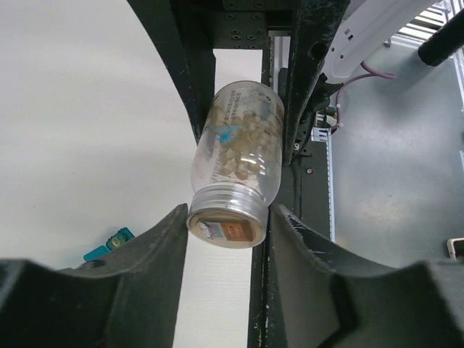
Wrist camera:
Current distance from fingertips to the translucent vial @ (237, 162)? 2.6 centimeters
